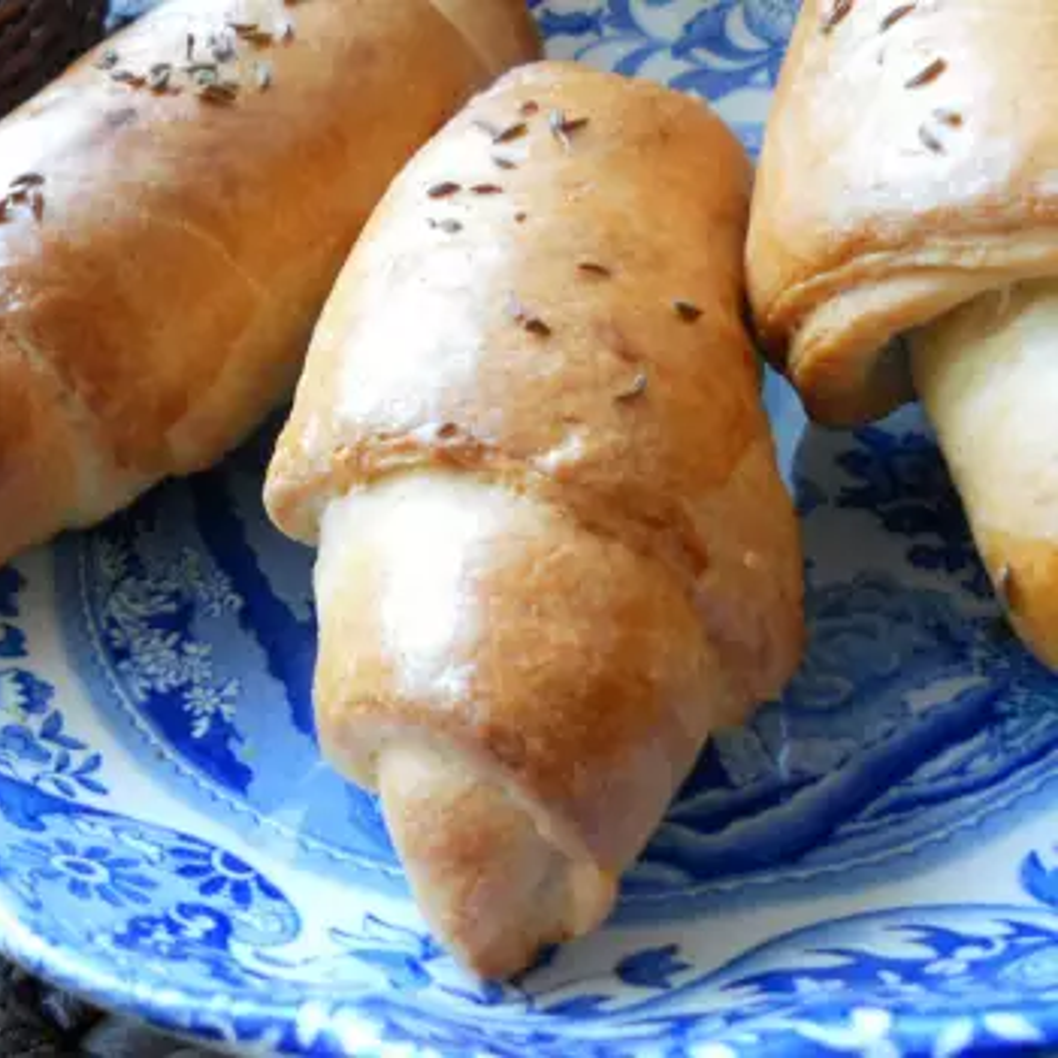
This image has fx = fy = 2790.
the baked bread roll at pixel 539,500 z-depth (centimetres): 31.7
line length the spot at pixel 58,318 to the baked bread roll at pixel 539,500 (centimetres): 8.3
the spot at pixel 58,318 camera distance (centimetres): 37.2
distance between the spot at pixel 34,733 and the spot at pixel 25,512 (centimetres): 3.1
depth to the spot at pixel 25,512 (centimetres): 38.3
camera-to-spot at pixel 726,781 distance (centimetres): 34.2
